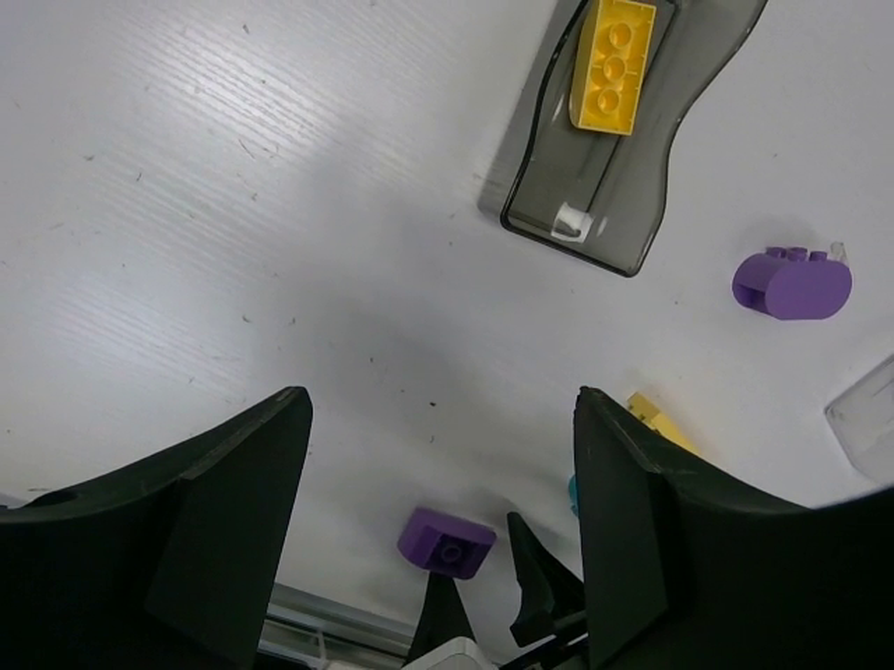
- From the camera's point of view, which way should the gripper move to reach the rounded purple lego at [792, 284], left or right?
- Right.
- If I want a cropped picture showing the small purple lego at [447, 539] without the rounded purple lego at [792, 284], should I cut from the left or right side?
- Right.
